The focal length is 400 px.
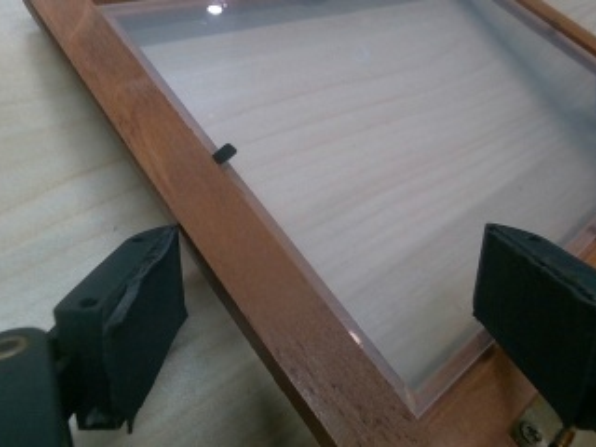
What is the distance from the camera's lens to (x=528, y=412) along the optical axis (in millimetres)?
86

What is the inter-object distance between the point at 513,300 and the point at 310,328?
0.042 m

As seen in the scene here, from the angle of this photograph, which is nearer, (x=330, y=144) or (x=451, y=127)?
(x=330, y=144)

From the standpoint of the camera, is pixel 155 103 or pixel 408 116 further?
pixel 408 116

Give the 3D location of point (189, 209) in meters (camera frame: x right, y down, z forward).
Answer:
(-0.023, -0.003, 0.084)

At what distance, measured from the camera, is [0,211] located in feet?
0.366

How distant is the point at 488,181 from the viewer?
0.195 metres

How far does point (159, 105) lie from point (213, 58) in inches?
3.13

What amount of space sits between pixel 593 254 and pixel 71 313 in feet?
0.422

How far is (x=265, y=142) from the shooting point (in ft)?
0.514

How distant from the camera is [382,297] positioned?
14.4 cm

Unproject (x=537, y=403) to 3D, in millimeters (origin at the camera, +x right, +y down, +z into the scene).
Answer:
(51, 38, 87)

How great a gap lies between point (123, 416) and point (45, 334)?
0.019 meters

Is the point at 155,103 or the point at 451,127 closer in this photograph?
the point at 155,103

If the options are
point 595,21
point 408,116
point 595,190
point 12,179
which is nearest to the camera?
point 12,179

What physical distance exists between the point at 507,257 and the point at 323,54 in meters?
0.142

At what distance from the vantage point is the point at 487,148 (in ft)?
0.677

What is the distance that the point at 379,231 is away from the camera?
157mm

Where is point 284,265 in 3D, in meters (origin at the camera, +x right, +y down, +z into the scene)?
(-0.003, 0.009, 0.084)

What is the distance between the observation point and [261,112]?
0.163m

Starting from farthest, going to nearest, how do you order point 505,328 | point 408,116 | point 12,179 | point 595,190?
point 595,190 > point 408,116 > point 12,179 > point 505,328

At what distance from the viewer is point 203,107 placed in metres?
0.153
